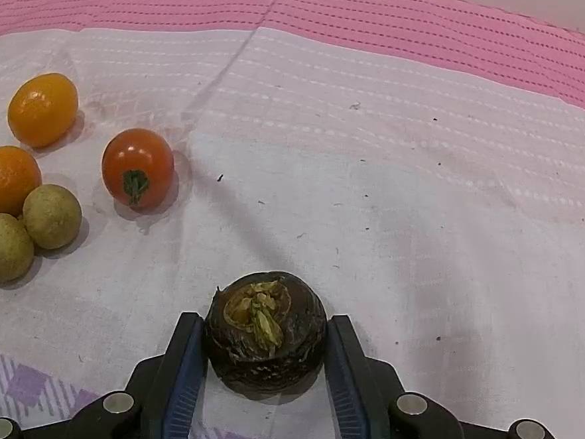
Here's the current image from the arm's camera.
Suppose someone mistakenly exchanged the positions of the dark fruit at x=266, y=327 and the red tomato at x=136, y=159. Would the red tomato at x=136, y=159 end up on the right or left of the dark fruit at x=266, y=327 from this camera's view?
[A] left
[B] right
B
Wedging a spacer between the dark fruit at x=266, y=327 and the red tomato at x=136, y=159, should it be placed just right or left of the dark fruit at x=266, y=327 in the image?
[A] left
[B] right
A
